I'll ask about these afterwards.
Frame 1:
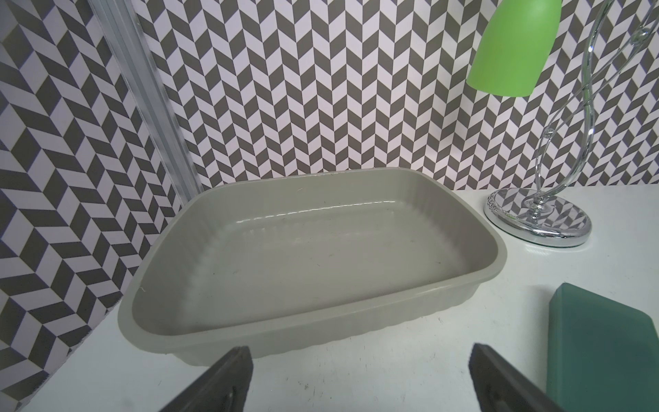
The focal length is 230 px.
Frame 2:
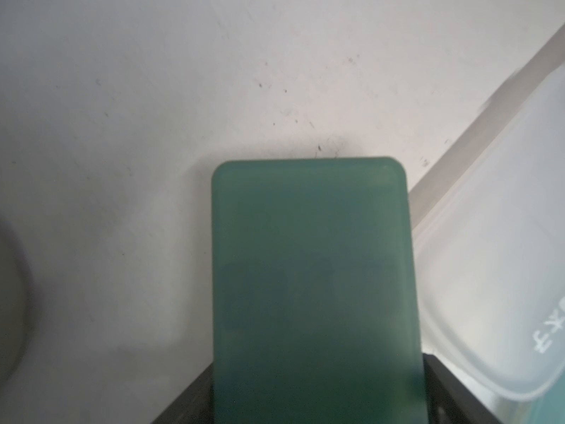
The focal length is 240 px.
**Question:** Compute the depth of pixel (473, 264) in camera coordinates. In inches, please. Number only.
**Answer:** 4.0

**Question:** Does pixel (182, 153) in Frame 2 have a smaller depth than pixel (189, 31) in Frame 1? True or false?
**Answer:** True

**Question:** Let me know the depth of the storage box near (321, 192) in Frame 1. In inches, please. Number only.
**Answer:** 15.9

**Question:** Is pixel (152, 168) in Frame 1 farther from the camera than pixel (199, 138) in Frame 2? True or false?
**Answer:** True

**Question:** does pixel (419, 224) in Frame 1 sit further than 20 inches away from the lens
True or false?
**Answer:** False

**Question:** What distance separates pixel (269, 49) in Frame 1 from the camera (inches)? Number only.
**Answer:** 14.1

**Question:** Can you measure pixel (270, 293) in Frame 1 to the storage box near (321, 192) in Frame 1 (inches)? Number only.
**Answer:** 7.6

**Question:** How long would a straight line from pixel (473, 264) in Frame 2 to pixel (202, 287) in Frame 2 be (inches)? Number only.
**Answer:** 4.8

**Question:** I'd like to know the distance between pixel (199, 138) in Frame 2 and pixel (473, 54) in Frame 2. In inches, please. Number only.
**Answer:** 5.5

